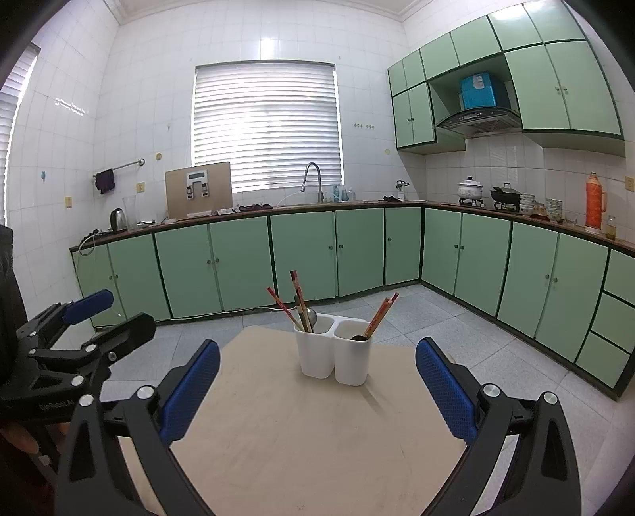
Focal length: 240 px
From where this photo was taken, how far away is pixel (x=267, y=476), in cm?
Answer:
26.1 cm.
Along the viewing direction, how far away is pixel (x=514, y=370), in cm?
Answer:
93.6 cm.
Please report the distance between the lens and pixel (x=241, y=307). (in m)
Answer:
1.806 m.
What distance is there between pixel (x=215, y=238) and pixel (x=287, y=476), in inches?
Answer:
62.8 in.
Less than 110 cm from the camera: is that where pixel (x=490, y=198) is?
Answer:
No.
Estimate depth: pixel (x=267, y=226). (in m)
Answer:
1.692 m.
